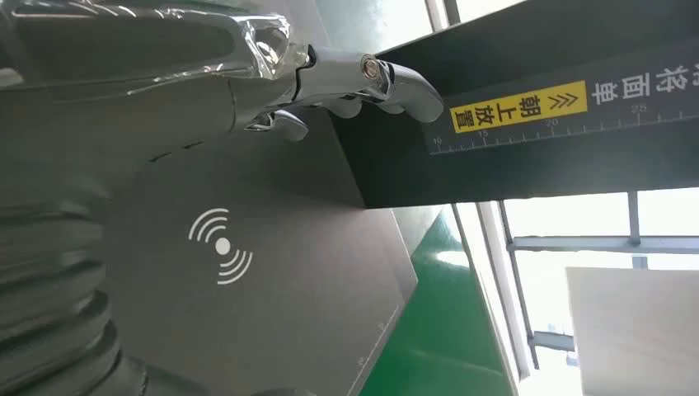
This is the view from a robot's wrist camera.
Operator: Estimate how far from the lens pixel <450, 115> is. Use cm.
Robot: 26.9 centimetres or so.
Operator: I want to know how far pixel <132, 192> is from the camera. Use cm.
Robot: Pixel <132, 192> sits about 18.6 centimetres away.
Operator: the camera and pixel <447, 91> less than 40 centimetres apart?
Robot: Yes
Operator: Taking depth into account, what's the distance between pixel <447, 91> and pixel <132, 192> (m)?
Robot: Around 0.215 metres.
